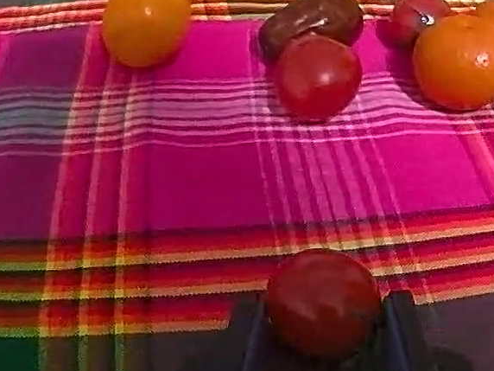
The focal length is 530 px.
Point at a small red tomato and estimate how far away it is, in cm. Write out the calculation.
Pixel: (321, 297)
Opposite edges: (316, 358), (329, 250)
Size in pixels = √((329 - 316)² + (358 - 250)²) = 109 px
True size ≈ 2.5 cm
Depth = focal length · true size / size in pixels = 530 · 2.5 / 109 = 12.2 cm
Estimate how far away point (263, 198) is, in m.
0.156
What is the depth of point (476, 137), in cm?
18.7
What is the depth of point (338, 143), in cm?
17.6
